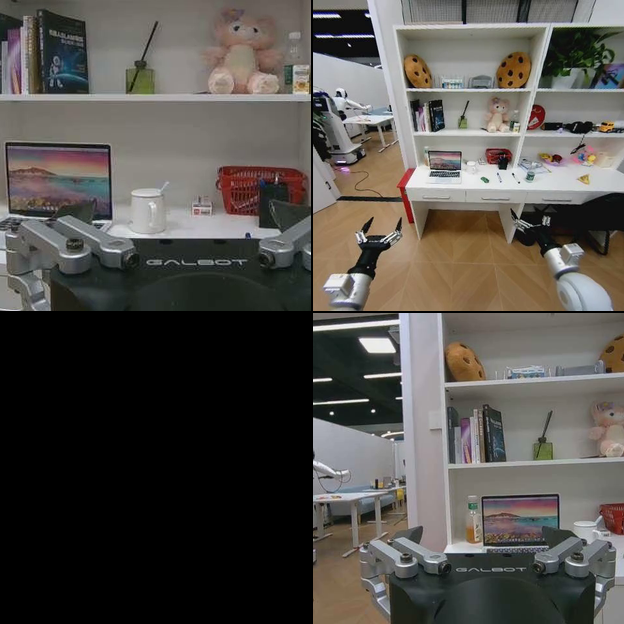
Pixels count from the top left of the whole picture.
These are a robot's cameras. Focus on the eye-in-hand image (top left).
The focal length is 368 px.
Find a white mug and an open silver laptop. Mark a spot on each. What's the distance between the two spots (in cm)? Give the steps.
White mug: at (147, 211), depth ≈ 89.4 cm
Open silver laptop: at (59, 179), depth ≈ 97.5 cm
Offset in the image plane ≈ 24.7 cm
Depth offset = 97.5 - 89.4 = 8.1 cm
Straight-line distance = √(offset in the image plane² + depth offset²) = √(24.7² + 8.1²) = 26.0 cm
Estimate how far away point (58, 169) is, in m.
0.97
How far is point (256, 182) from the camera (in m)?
1.04
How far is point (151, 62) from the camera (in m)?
1.25
